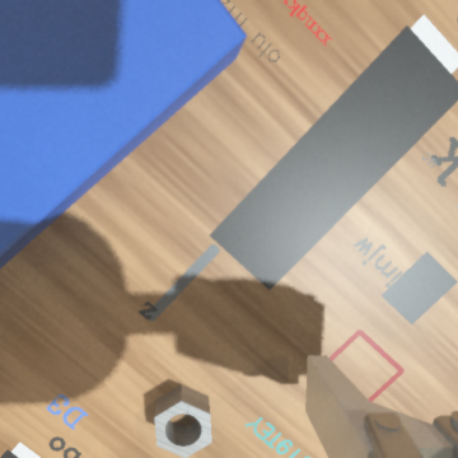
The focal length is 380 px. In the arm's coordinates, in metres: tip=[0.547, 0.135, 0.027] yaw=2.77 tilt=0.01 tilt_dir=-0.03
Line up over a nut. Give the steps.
Nut: pixel (178, 434)
Going straight down, the gripper lands at: (154, 367)
Gap right in the picture ≈ 0.007 m
Gap up in the picture ≈ -0.020 m
Picture right, in the arm's axes = (cos(yaw), sin(yaw)) = (cos(2.77), sin(2.77)) = (-0.932, 0.363)
Picture up, in the arm's axes = (-sin(yaw), cos(yaw)) = (-0.363, -0.932)
Move = gap right · picture right + gap up · picture up = 0.007 · (-0.932, 0.363) + (-0.020) · (-0.363, -0.932) = (0.001, 0.021) m
Target = tip + move = (0.547, 0.135) + (0.001, 0.021) = (0.548, 0.156) m
Length of the move = √(0.001² + 0.021²) = 0.021 m
Lined up before the move (within 0.02 m)? 0.021 ≥ 0.02, so no
